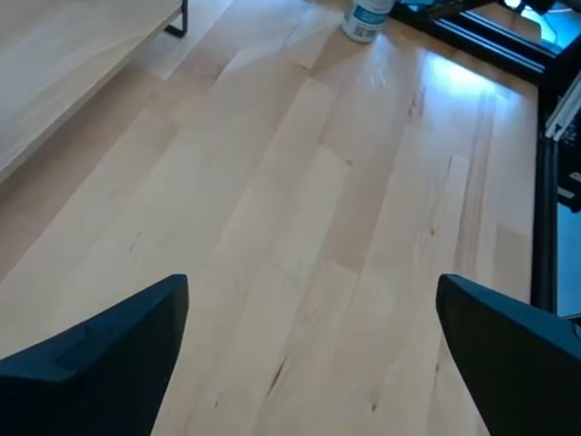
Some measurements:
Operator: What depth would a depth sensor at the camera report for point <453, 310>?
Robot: 0.099 metres
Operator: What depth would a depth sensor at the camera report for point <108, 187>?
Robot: 0.369 metres
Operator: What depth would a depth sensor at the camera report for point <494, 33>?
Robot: 0.637 metres
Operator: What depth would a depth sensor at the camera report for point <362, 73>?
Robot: 0.538 metres
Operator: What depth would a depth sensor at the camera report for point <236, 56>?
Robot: 0.494 metres
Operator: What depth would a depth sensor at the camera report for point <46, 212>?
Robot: 0.342 metres
